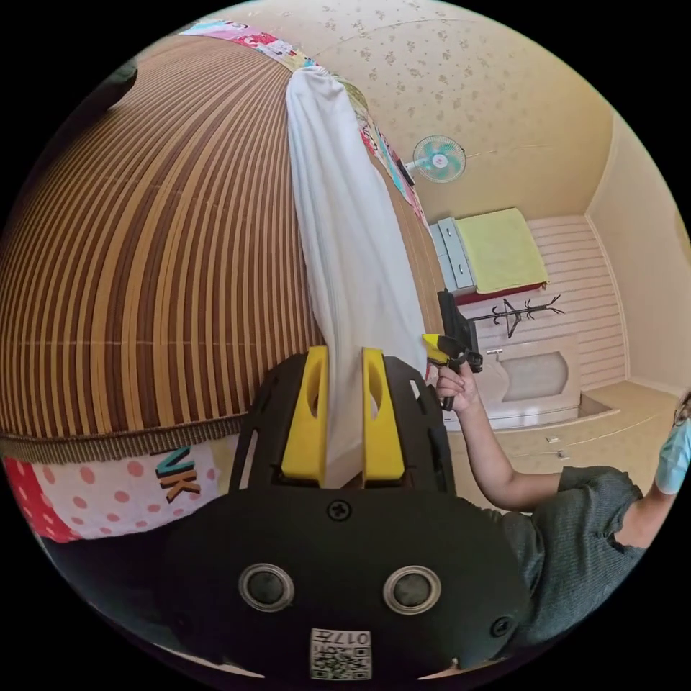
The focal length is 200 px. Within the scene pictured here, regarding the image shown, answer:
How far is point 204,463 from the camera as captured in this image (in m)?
0.121

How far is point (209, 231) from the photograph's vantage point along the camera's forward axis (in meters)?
0.140

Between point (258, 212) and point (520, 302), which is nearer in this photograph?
point (258, 212)

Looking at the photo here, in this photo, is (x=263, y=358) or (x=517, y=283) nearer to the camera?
(x=263, y=358)

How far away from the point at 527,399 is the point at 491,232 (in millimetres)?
2820

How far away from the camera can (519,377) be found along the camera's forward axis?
2.683 meters

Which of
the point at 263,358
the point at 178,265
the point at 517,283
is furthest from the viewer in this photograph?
the point at 517,283

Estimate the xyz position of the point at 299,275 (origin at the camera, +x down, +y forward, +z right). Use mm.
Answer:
(-97, 236, -62)

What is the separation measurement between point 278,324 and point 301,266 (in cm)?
9.1

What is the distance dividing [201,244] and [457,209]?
11.831 ft

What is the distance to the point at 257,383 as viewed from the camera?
0.170 meters

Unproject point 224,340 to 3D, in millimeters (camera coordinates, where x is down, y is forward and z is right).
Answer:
(-10, 148, -103)

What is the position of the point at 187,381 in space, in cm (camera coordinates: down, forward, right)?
(2.0, 11.8, -11.6)

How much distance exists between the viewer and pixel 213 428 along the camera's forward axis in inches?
5.03

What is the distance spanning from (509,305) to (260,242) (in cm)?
376.6

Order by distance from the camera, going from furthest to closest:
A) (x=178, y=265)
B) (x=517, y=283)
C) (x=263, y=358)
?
1. (x=517, y=283)
2. (x=263, y=358)
3. (x=178, y=265)

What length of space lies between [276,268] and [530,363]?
12.894 feet

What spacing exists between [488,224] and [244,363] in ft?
12.618

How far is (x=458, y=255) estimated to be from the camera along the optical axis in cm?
262.2

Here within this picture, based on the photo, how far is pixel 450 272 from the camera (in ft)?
8.938

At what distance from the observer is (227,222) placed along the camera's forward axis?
0.510 ft

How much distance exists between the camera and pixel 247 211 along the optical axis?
0.176 m

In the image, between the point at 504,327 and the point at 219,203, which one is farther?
the point at 504,327
